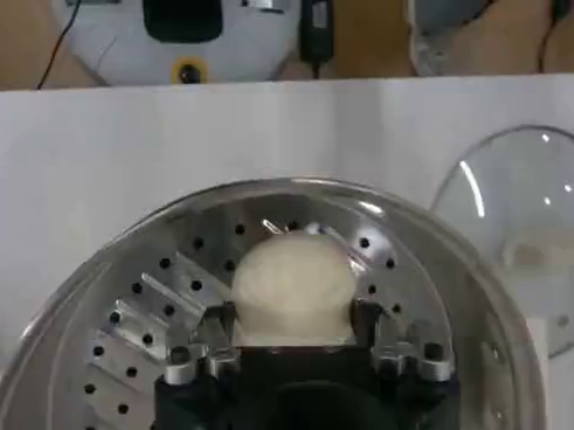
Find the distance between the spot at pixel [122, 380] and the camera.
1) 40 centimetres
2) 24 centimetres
2

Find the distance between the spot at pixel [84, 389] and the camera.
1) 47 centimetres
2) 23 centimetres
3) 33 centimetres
2

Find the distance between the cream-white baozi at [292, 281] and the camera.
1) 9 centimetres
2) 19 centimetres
2

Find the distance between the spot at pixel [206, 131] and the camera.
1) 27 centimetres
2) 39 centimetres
2

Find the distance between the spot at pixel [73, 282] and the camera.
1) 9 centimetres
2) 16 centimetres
2

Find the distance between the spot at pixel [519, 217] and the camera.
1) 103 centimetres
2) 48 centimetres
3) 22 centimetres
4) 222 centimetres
2

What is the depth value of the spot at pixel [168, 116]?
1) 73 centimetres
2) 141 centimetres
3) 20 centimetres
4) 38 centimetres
4

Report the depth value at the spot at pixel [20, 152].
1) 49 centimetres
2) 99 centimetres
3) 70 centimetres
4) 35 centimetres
4

